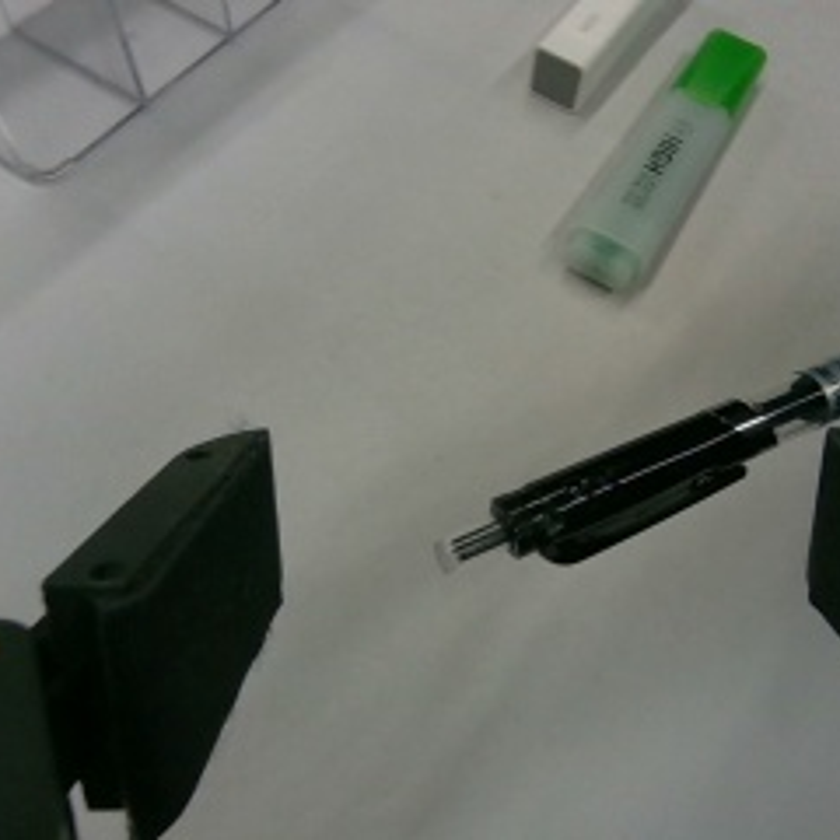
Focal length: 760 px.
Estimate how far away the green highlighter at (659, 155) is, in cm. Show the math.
Real span ≈ 2.8 cm
Edge pixels: (628, 137), (703, 181)
Apparent span = √((703 - 628)² + (181 - 137)²) = 87 px
Distance from the camera = focal length · real span / apparent span = 760 · 2.8 / 87 = 24.5 cm
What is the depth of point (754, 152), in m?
0.263
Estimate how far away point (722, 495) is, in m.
0.201
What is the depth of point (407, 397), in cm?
20.4
